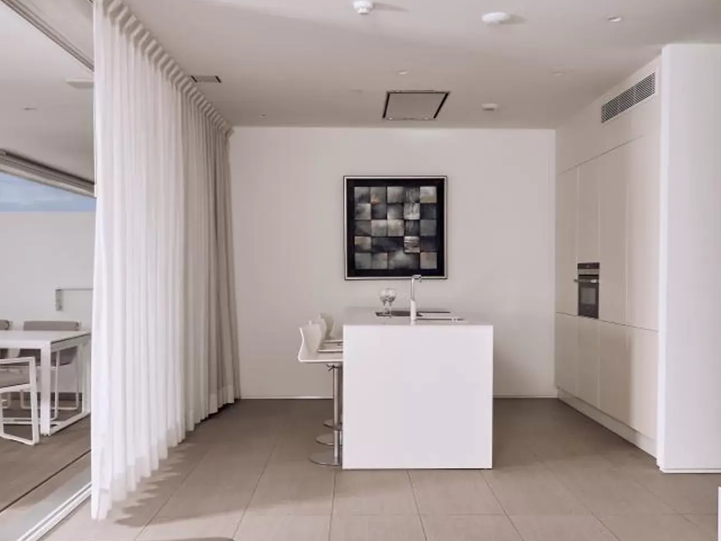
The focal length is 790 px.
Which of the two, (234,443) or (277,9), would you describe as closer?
(277,9)

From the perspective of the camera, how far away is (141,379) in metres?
4.57

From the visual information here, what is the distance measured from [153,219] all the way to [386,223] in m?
3.00

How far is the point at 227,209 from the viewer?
7.26 meters

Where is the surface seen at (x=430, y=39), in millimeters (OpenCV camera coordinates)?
(423, -1364, 4757)

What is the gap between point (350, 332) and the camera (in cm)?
487

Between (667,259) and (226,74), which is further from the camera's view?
(226,74)

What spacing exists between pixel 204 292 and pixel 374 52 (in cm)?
239

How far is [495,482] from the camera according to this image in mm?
4563

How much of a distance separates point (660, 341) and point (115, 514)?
333 cm

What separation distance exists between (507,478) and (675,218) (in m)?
1.87

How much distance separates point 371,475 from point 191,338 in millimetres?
2007

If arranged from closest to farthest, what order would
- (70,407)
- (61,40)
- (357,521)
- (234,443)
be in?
(357,521), (61,40), (234,443), (70,407)

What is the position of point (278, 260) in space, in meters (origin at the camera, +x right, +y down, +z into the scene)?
(-0.77, -0.09, 7.54)

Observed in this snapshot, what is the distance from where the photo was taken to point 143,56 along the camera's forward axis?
4725mm

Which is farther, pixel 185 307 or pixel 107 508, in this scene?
pixel 185 307

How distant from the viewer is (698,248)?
4780 mm

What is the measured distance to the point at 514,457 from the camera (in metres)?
5.16

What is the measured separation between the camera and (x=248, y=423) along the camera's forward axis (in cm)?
637

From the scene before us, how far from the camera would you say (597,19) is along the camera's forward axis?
14.4ft

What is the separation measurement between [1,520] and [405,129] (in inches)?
195

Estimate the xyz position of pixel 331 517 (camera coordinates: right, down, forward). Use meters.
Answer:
(-0.14, 1.25, 3.92)

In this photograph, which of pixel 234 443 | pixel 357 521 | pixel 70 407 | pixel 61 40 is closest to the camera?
pixel 357 521
